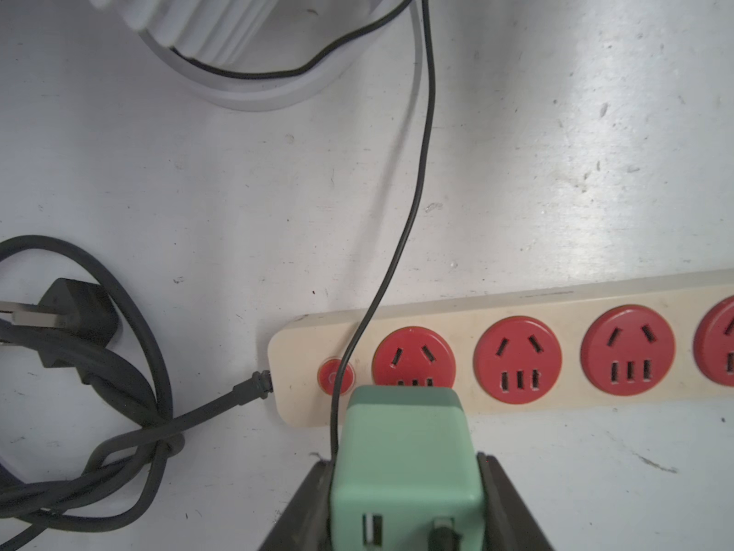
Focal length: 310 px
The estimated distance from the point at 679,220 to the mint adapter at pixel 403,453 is 16.8 cm.
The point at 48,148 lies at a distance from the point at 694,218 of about 32.3 cm.
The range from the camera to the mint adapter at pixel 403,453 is 8.0 cm.
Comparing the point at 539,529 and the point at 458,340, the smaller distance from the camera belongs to the point at 539,529.
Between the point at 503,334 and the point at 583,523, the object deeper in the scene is the point at 583,523.
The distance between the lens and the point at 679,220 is 14.6 cm.
